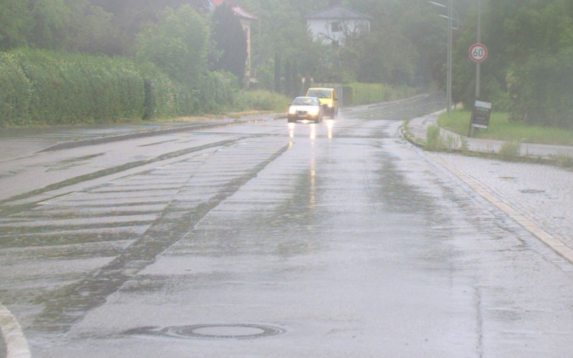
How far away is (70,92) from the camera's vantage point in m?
66.6

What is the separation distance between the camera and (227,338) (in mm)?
11811

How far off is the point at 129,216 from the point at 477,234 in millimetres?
40492

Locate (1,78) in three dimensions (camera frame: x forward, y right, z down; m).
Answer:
(53.78, -7.99, -2.82)

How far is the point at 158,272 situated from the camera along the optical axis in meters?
16.0

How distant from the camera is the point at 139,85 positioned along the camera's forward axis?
250 feet

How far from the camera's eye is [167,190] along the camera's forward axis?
2838 centimetres

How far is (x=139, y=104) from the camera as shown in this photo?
76.2 m

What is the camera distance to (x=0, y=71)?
5371 centimetres

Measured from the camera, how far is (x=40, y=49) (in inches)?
2581

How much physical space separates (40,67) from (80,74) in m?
4.34

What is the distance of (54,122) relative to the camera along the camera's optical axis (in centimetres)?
6468

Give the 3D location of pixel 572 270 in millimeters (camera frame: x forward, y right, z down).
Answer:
(16772, 2521, 804)

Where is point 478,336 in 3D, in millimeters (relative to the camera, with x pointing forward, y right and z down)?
(62334, 6282, 5118)
